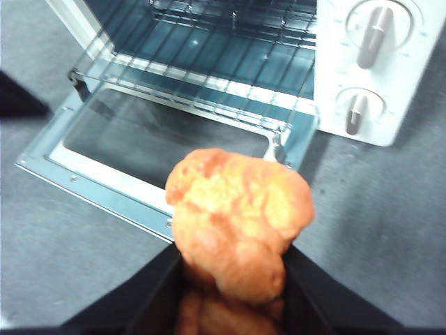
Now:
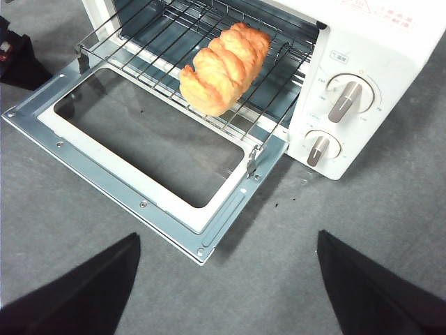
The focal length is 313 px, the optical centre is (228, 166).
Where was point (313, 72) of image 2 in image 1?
[325, 13]
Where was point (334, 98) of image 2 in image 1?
[360, 37]
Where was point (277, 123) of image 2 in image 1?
[297, 97]
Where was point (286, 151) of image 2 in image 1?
[317, 127]
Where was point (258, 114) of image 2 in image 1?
[273, 92]
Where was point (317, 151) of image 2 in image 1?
[354, 113]
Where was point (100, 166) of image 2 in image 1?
[117, 192]
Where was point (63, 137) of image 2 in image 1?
[77, 171]
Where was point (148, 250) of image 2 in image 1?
hidden
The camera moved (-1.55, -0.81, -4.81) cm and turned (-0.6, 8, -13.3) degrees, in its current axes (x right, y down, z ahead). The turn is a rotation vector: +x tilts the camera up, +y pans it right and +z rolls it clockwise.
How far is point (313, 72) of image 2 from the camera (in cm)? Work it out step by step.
In image 1: (325, 13)
Lens distortion: small
With the camera's turn undone = (325, 13) rotated by (0.6, -8, 13.3) degrees = (311, 36)
Parallax in y = 36 - 72 = -36 px
Pixels from centre = 36 - 166 = -130 px
Depth = (focal length * move down - pixels from centre * move ahead) / parallax = (313 * (-0.81) - (-130) * (-4.81)) / (-36) = (-253.53 - 625.3) / (-36) = -878.83 / (-36) = 24.4 cm
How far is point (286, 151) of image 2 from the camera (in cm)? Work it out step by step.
In image 1: (317, 127)
Lens distortion: small
With the camera's turn undone = (317, 127) rotated by (0.6, -8, 13.3) degrees = (278, 141)
Parallax in y = 141 - 151 = -10 px
Pixels from centre = 141 - 166 = -25 px
Depth = (focal length * move down - pixels from centre * move ahead) / parallax = (313 * (-0.81) - (-25) * (-4.81)) / (-10) = (-253.53 - 120.25) / (-10) = -373.78 / (-10) = 37.4 cm
